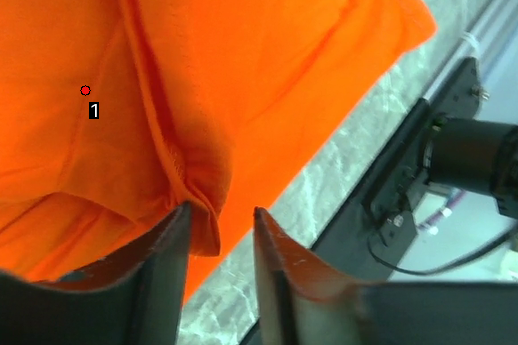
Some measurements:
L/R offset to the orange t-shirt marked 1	left by 5cm
